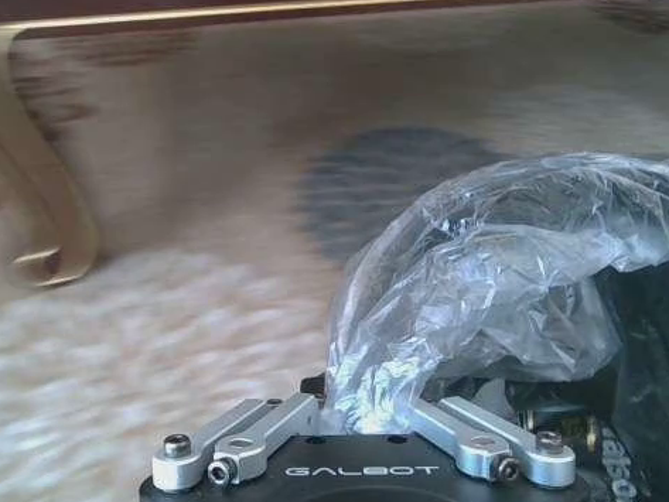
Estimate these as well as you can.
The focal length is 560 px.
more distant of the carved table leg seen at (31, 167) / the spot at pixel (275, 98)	the spot at pixel (275, 98)
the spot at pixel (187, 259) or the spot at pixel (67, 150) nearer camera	the spot at pixel (187, 259)
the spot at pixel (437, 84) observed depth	1032 millimetres
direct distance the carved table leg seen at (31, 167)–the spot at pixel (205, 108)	438 millimetres
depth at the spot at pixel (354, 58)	1087 millimetres
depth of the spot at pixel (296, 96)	979 millimetres
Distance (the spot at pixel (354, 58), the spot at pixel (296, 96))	183 millimetres
